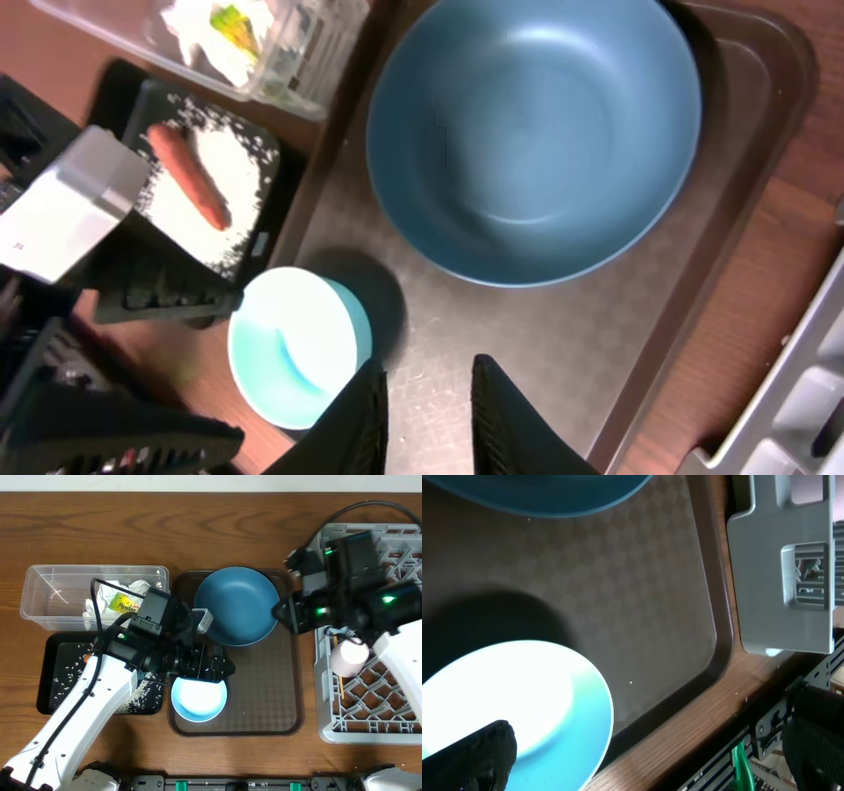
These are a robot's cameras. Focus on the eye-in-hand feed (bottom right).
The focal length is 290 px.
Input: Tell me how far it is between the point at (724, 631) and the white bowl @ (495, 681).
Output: approximately 22.8 cm
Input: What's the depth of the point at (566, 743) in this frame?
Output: approximately 21.7 cm
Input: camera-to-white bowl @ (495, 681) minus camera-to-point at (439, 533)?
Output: approximately 2.8 cm
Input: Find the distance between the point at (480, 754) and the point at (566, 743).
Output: approximately 14.8 cm
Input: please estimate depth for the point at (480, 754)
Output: approximately 7.9 cm
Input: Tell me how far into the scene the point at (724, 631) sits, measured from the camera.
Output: approximately 31.2 cm
